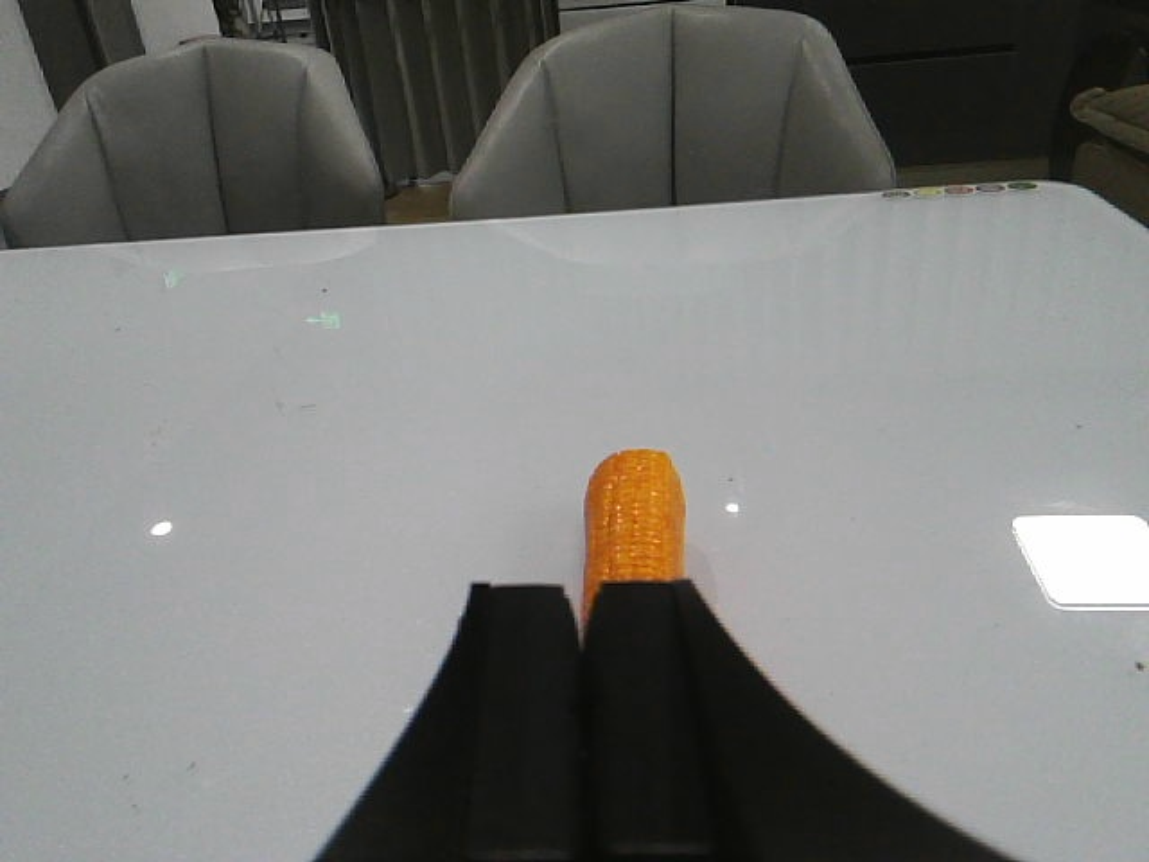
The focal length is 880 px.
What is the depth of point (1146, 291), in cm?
60.6
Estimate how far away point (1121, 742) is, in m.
0.297
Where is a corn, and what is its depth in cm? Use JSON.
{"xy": [636, 503], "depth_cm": 36.1}
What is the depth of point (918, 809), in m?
0.076
